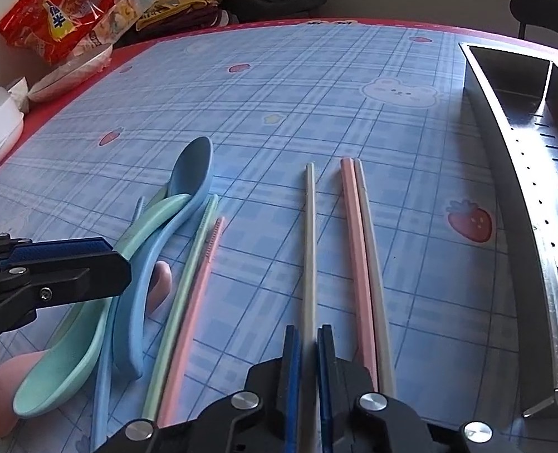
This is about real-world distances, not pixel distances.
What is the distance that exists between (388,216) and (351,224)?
22 mm

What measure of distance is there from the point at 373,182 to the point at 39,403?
7.96 inches

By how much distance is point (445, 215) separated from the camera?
0.16 metres

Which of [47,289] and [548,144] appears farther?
[548,144]

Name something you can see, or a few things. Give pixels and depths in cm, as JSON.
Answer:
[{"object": "pink chopstick", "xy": [353, 233], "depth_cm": 16.0}, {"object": "single beige chopstick", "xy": [309, 233], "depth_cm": 16.8}, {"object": "steel tray", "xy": [520, 188], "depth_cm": 11.2}, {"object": "blue checked table", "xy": [252, 111], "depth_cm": 27.6}]

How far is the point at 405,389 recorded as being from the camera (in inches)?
4.31

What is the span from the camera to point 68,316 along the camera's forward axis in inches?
6.20

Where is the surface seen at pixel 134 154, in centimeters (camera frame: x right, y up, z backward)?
(-12.3, 6.2, -27.0)

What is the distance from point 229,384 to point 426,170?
6.18 inches

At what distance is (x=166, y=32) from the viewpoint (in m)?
0.72

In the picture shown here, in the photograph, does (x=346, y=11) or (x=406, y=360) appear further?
(x=346, y=11)

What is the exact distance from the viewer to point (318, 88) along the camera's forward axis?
0.29 meters

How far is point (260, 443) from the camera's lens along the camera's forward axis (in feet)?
0.22

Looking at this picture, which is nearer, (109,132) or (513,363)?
(513,363)

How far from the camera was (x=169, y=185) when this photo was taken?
0.21 metres

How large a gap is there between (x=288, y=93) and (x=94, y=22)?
0.64 meters

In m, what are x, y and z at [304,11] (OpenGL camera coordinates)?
(0.066, 0.677, -0.925)

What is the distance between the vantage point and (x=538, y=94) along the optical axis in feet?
0.75
